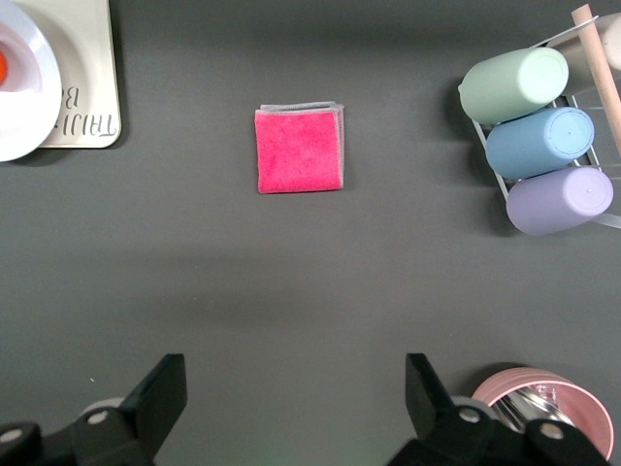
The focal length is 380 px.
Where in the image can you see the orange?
[3,66]

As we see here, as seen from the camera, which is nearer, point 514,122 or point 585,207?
point 585,207

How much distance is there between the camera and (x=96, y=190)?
22.29 inches

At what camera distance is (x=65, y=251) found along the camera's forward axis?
1.931 feet

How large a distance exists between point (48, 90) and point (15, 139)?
8.5cm

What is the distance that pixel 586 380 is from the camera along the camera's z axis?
1.960 feet

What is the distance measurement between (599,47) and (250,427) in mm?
697

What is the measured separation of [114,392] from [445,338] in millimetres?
562

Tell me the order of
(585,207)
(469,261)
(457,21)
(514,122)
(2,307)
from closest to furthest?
(585,207), (514,122), (457,21), (469,261), (2,307)

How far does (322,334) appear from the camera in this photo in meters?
0.599

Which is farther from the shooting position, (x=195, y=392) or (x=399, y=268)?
(x=195, y=392)

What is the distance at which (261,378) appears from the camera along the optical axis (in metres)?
0.619

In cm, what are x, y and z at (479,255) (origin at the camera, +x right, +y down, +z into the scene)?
(25.1, 3.2, 56.3)

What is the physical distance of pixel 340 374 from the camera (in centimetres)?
61.2

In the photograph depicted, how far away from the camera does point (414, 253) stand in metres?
0.566

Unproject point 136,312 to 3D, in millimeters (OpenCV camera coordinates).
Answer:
(-286, 126, 604)

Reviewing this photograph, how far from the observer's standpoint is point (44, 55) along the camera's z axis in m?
0.501

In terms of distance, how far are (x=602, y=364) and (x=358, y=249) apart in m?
0.432
